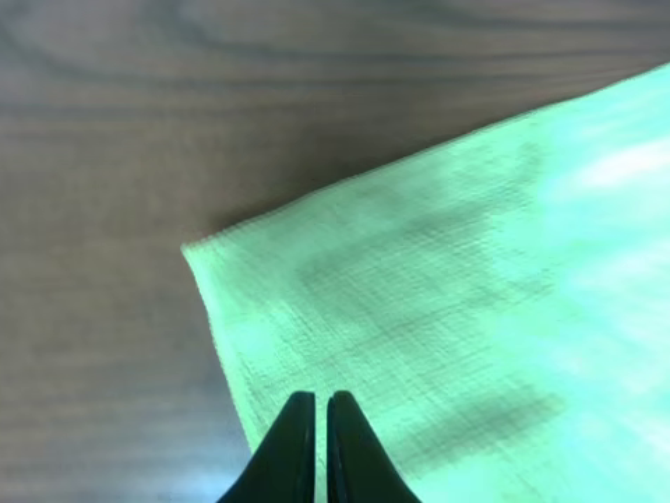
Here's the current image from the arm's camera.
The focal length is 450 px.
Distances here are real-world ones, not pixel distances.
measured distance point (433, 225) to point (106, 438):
0.174 meters
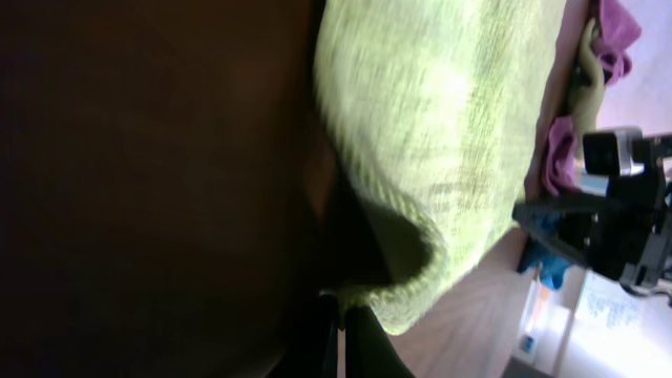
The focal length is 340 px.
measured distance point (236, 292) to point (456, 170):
0.105 meters
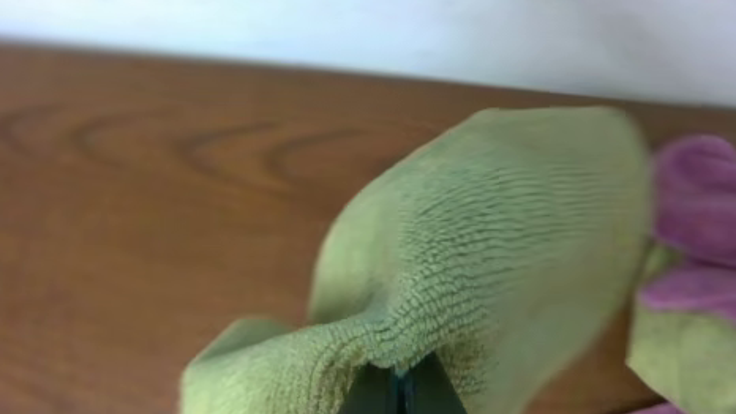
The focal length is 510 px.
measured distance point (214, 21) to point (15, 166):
0.247 meters
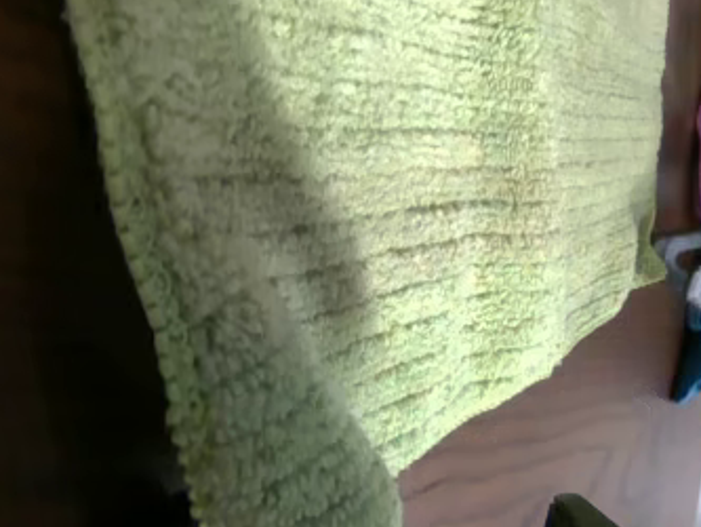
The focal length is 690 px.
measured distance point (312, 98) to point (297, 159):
0.010 meters
